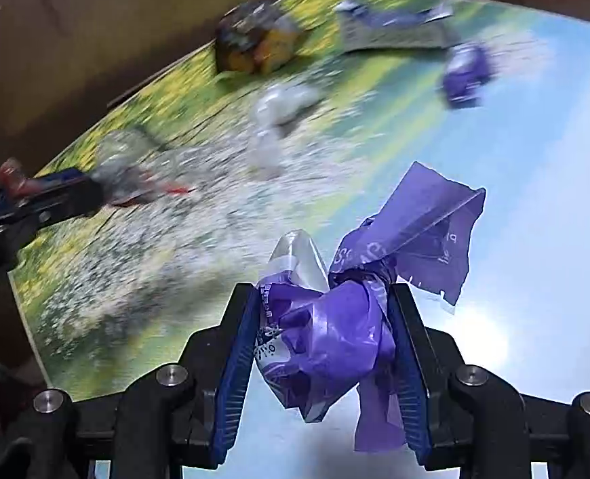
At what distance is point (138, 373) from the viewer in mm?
239

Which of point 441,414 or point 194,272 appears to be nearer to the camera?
point 441,414

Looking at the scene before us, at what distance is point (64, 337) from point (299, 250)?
0.790ft

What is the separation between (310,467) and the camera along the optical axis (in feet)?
0.592

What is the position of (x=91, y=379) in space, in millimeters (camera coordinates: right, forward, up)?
(-135, 246, -96)

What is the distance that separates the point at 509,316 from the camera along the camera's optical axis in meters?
0.196

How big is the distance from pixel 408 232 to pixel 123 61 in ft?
1.937

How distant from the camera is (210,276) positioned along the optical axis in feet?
0.896

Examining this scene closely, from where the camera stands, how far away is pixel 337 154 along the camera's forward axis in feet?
1.023

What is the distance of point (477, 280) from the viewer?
8.45 inches

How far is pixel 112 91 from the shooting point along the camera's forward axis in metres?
0.571

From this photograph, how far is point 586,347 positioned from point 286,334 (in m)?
0.163

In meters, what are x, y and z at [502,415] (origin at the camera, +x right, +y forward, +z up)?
(0.036, 0.064, -0.033)

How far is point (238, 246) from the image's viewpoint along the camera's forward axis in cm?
28.3

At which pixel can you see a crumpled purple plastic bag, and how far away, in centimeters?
(347, 325), 10.1 centimeters

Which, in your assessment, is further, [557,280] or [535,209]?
[535,209]

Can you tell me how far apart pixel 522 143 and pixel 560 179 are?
43 millimetres

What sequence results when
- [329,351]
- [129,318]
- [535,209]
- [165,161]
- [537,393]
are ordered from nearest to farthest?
[329,351]
[537,393]
[535,209]
[129,318]
[165,161]
